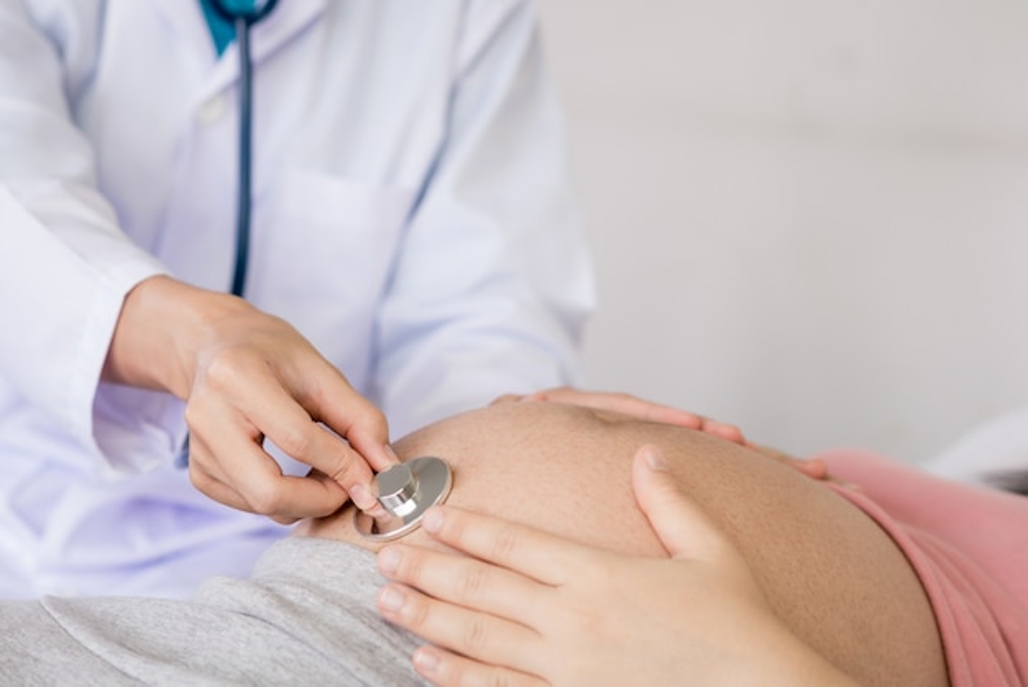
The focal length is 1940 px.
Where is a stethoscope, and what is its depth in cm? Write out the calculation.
Location: (404, 497)
Edge pixels: (362, 534), (445, 462)
Apparent size = √((445 - 362)² + (534 - 462)²) = 110 px
True size ≈ 4.5 cm
Depth = focal length × true size / apparent size = 1940 × 4.5 / 110 = 79.4 cm
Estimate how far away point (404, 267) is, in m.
1.104
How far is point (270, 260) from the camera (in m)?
1.036
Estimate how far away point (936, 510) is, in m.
0.940
